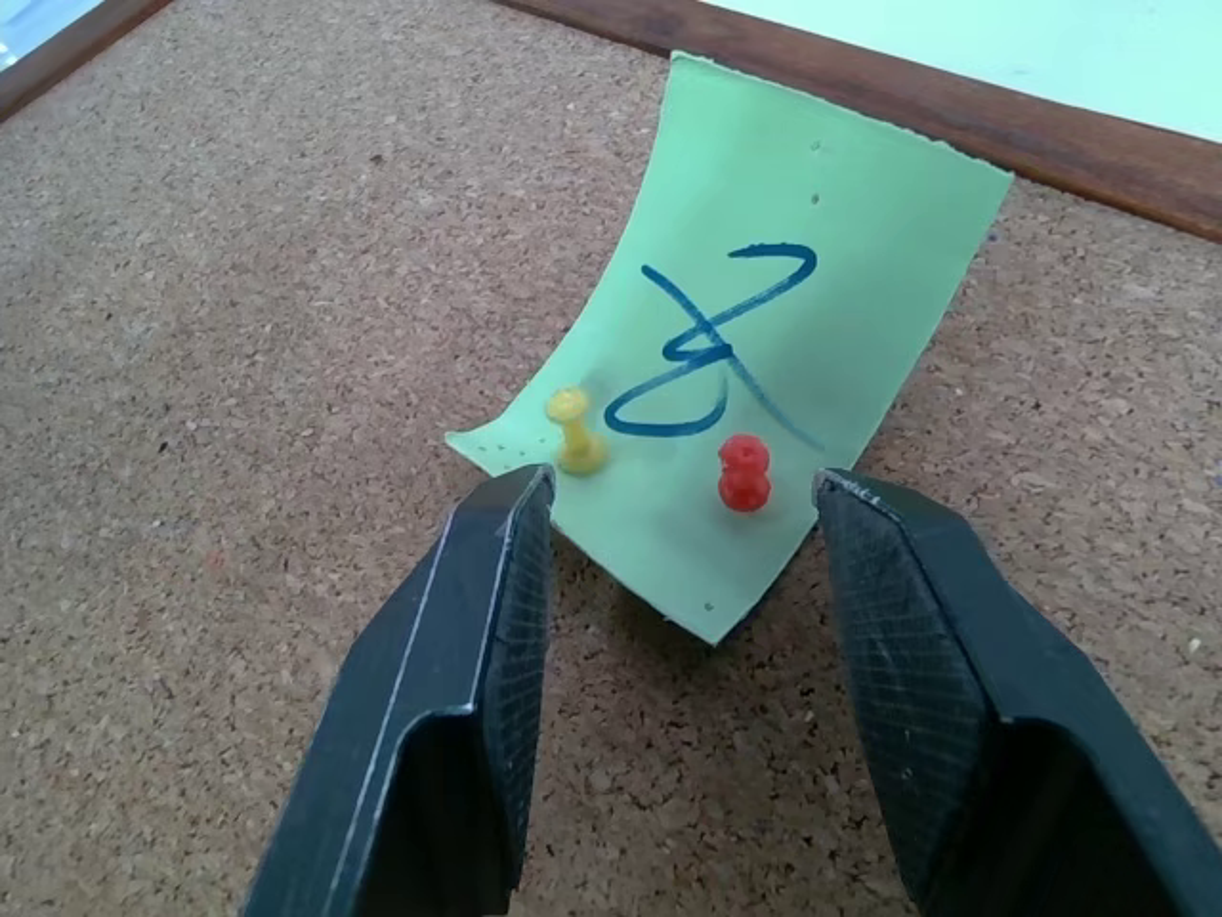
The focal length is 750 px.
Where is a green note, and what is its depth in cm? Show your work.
Position in the image: (766, 363)
Opposite edges: (589, 554), (852, 113)
Apparent size = √((852 - 589)² + (554 - 113)²) = 513 px
Real size ≈ 8.0 cm
Depth = focal length × real size / apparent size = 750 × 8.0 / 513 = 11.7 cm
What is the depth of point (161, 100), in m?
0.201
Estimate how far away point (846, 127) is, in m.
0.117
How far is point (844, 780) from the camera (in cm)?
9.5
